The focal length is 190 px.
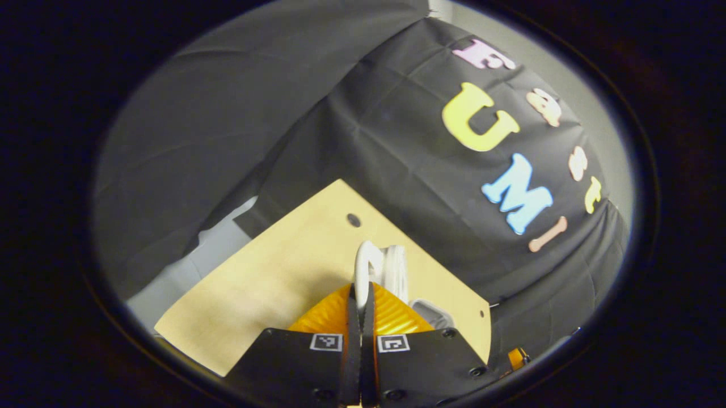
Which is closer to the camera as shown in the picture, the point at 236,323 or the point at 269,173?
the point at 236,323

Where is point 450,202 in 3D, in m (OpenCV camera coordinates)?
(0.439, -0.035, 0.837)

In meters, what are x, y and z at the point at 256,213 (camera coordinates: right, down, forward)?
(-0.832, 0.046, 1.248)

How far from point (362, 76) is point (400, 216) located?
89.1 cm

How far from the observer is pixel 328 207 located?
1.929 feet

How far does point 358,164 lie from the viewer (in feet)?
3.031

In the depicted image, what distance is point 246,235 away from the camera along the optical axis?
3.535 feet

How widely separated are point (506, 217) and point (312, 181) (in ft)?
3.769

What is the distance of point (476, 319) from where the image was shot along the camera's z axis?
0.616 metres

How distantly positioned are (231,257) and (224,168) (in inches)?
26.47

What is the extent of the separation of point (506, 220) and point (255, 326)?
1.120 m

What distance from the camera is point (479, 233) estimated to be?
2.742 ft

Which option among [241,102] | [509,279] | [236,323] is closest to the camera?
[236,323]

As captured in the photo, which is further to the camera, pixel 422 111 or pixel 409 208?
pixel 409 208

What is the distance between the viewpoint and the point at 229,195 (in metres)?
0.887

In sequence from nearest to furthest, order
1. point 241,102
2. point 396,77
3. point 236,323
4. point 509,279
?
point 236,323 → point 241,102 → point 396,77 → point 509,279

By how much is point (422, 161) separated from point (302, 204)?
604 mm

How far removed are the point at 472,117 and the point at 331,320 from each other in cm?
95.6

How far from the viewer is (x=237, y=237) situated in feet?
3.339

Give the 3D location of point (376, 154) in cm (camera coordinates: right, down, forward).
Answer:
(7.2, -30.6, 87.2)

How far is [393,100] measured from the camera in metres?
0.729

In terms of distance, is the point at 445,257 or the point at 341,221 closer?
the point at 341,221

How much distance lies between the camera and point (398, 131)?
2.605ft
